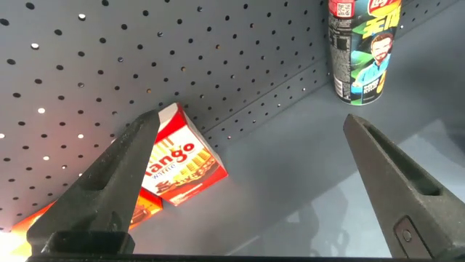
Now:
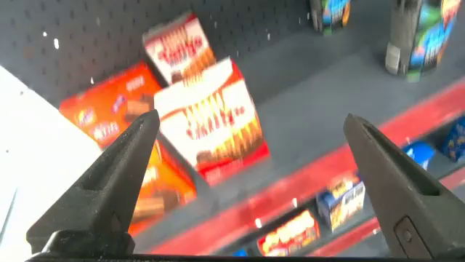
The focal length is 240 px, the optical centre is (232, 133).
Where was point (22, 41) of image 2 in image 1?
out of view
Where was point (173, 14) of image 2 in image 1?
[152, 107]
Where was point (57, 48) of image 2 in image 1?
out of view
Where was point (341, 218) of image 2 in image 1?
out of view
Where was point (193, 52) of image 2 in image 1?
[183, 157]
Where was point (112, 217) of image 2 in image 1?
on the gripper
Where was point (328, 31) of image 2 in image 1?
[356, 103]
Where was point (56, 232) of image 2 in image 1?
on the gripper
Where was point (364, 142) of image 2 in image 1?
on the gripper
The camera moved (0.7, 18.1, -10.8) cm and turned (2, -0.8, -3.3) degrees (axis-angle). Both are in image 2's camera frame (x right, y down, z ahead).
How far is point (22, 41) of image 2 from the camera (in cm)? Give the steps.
Match in image 1: out of view, so can't triangulate
Estimated depth ≈ 36.4 cm
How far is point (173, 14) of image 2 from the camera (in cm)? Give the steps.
Match in image 1: (152, 107)
Lens distortion: small
Corrected for the turn = (152, 107) rotated by (-2, 0.8, 3.3) degrees = (157, 111)
Disparity in y = 111 - 14 = 97 px
Pixels from centre = 111 - 133 = -22 px
Depth = (focal length × move down - pixels from centre × move ahead) / disparity = (240 × 18.1 - (-22) × (-10.8)) / 97 = (4344 - 237.6) / 97 = 4106.4 / 97 = 42.3 cm
